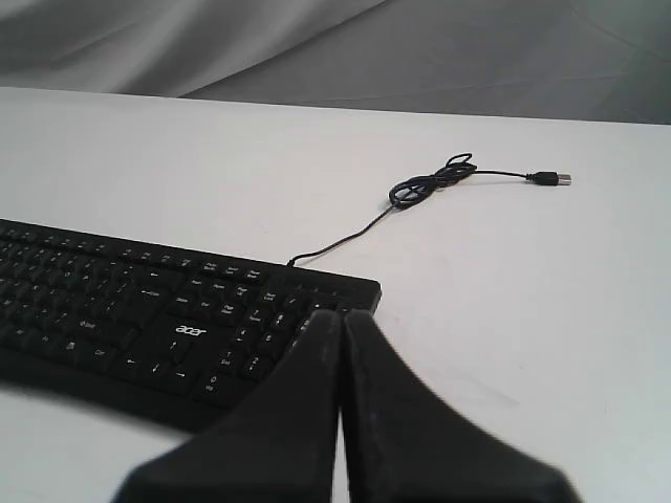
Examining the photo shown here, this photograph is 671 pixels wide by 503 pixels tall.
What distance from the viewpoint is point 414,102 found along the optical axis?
3.741 ft

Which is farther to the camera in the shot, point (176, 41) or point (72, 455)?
point (176, 41)

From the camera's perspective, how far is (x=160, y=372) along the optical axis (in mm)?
328

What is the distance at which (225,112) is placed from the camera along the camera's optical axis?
2.523 feet

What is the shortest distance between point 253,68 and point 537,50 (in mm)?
627

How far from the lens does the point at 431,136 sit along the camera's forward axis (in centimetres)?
63.3

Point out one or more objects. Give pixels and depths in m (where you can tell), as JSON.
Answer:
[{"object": "cable coil", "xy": [431, 180]}, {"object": "keyboard", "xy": [157, 315], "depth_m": 0.368}]

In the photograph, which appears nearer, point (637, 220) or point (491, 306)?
point (491, 306)

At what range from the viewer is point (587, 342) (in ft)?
1.13

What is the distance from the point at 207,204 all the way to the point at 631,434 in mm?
413

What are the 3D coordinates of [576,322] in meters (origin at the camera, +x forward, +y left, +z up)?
(0.360, -0.167, -0.063)

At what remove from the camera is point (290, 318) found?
0.35 meters

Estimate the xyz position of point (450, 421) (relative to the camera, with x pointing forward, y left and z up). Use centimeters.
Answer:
(7.0, -1.6, -2.6)

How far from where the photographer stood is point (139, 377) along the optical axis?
1.074ft

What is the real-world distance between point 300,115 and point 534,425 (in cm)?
53.7

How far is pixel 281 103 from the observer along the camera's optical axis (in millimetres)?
1260

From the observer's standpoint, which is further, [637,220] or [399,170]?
[399,170]

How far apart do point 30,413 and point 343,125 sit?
48.6cm
